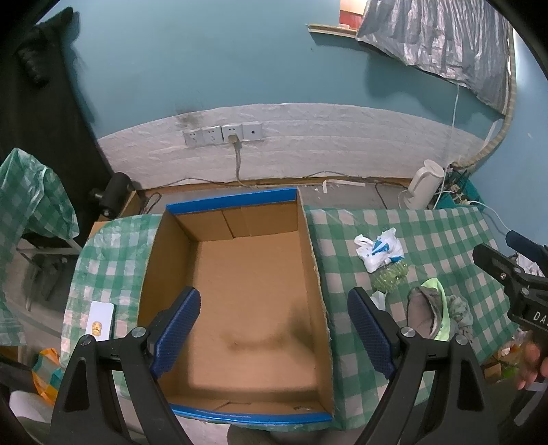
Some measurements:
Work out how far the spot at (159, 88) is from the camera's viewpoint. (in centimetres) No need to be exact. 58
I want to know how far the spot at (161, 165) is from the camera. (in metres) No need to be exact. 0.90
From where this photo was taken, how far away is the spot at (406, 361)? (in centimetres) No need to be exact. 5
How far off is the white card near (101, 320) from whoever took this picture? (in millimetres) 296
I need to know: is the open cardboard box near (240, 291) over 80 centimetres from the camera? No.
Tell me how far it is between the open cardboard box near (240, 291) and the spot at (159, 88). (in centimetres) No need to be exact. 79
